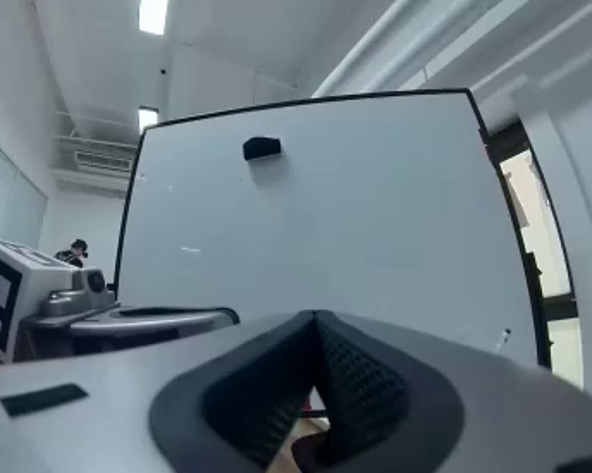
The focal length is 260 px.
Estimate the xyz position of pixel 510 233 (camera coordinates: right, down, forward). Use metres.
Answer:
(0.594, 0.015, 0.598)

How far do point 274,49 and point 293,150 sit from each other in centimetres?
209.0

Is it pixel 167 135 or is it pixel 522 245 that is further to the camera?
pixel 167 135

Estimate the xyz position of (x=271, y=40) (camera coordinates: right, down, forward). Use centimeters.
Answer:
(-27.0, -184.4, 202.4)

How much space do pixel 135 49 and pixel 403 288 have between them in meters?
3.17

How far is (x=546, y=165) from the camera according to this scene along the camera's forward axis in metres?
0.68

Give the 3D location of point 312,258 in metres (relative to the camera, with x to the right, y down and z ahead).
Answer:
(0.042, 0.059, 0.682)

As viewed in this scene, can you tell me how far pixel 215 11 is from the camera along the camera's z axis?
5.607 feet

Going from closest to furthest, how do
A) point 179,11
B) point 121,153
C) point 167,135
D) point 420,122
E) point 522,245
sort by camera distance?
1. point 522,245
2. point 420,122
3. point 167,135
4. point 179,11
5. point 121,153

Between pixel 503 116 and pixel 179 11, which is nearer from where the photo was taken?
pixel 503 116

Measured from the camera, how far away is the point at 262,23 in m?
1.84

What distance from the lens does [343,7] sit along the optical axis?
1.66 m

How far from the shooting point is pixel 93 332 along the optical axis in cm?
14.4

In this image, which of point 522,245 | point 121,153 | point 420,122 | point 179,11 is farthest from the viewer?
point 121,153

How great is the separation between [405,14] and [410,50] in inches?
8.07

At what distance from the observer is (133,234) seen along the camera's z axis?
78.5cm

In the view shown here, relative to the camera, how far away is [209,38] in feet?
6.54

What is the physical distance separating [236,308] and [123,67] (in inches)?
124.34

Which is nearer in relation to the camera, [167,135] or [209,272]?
[209,272]

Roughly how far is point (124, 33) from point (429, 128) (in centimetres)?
293.4

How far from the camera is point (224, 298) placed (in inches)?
27.51

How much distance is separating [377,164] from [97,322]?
0.71m

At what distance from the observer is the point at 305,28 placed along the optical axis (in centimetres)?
188.5
